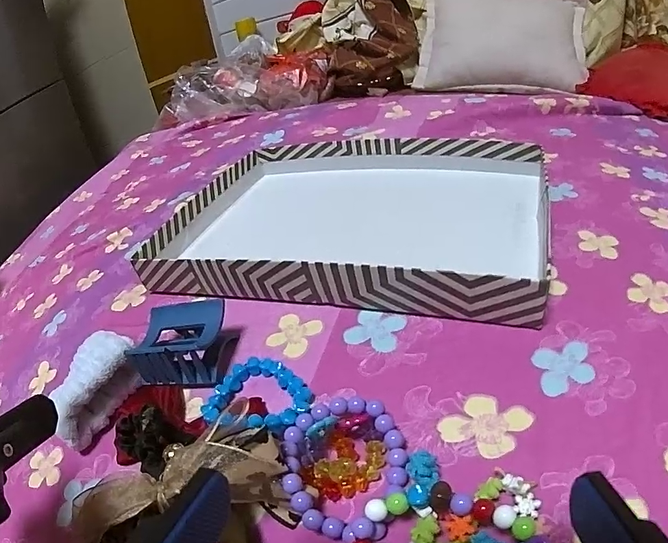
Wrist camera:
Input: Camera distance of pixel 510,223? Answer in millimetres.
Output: Approximately 324 millimetres.
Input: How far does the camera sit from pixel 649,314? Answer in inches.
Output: About 8.4 inches from the camera.
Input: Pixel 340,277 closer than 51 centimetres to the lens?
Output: Yes.
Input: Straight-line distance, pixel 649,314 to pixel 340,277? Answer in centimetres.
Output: About 20.4 centimetres apart.
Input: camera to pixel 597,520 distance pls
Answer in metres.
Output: 0.071 metres or so.
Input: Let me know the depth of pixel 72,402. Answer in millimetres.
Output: Depth: 220 millimetres.
